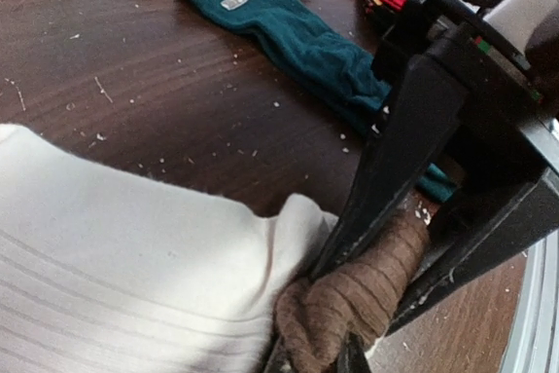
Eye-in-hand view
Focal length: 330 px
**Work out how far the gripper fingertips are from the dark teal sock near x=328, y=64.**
15.5 centimeters

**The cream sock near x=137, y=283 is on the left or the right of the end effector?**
left

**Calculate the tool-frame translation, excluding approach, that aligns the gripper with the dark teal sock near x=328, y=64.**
right: 0.5 centimeters; up: 7.1 centimeters

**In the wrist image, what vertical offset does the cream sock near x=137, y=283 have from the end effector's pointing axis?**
up: 2.1 centimeters

